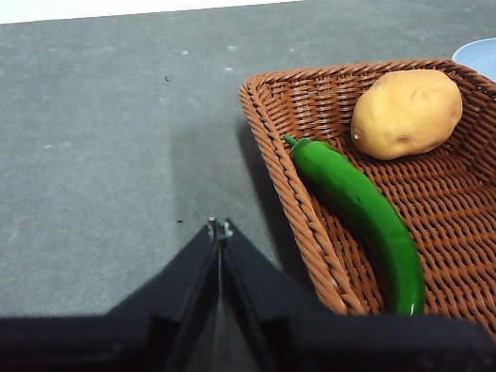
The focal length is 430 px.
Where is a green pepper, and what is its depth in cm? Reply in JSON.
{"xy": [340, 184], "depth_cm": 27.1}
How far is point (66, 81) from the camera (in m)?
0.511
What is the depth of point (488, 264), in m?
0.247
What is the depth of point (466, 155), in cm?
33.0
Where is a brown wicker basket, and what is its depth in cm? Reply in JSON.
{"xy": [451, 193], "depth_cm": 30.1}
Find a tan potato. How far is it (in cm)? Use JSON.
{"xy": [410, 111], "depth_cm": 29.9}
